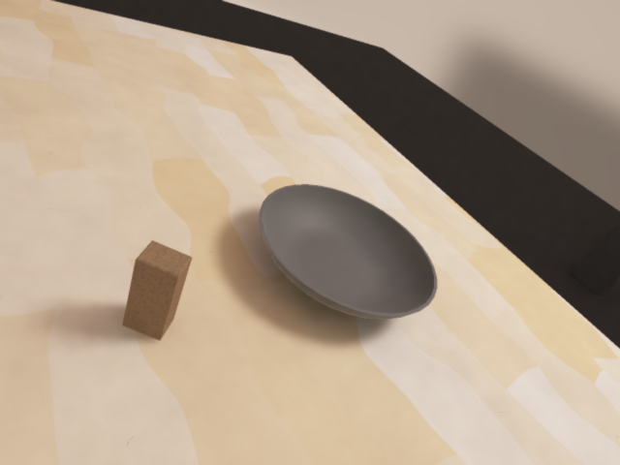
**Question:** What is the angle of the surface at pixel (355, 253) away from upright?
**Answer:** about 89°

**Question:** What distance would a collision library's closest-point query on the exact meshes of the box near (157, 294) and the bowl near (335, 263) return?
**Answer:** about 7.7 cm

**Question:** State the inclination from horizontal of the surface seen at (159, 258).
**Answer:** about 0°

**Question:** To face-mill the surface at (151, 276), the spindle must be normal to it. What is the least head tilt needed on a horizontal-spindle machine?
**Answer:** about 0°

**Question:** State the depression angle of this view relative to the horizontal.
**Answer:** about 33°

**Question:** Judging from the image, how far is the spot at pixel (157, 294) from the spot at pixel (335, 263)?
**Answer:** about 18.8 cm

